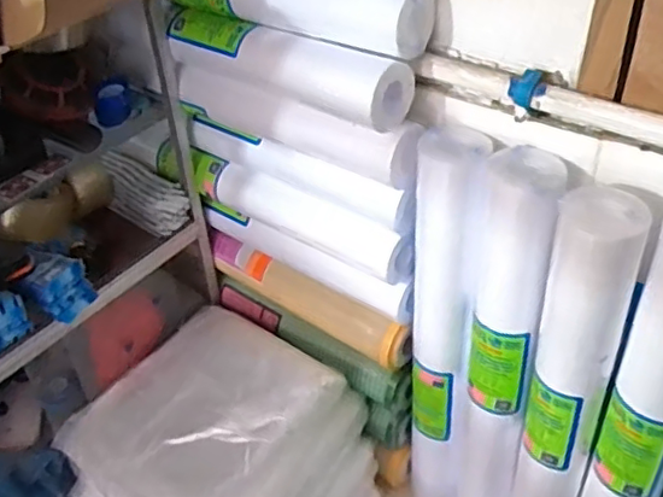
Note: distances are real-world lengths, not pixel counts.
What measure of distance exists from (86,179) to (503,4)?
1.749ft

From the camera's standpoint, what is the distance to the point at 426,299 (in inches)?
27.18

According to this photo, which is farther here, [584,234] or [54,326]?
[54,326]

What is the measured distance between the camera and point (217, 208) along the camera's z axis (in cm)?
82.1

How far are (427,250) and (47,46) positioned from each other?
1.441ft

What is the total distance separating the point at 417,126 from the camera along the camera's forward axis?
0.602m

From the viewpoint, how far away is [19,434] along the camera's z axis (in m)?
0.812

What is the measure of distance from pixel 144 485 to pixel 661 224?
1.796 feet

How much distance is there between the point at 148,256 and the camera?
0.799m

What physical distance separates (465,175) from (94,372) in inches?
19.79

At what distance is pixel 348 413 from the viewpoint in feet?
2.608

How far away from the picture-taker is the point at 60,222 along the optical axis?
2.707 ft

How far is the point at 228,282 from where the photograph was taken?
92.5 cm

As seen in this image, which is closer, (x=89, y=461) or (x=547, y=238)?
(x=547, y=238)

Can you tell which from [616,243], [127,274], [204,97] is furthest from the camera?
[127,274]

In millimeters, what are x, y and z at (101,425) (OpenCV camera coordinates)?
(-263, 198, 791)

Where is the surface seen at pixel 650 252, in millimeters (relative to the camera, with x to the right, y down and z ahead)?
(225, 0, 518)

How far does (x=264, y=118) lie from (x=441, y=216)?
193mm

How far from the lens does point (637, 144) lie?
0.527 meters

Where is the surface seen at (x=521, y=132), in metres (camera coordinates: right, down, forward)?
(0.154, -0.097, 0.575)

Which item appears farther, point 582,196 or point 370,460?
point 370,460

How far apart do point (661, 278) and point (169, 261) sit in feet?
1.737

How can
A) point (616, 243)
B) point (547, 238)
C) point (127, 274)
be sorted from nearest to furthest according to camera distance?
1. point (616, 243)
2. point (547, 238)
3. point (127, 274)
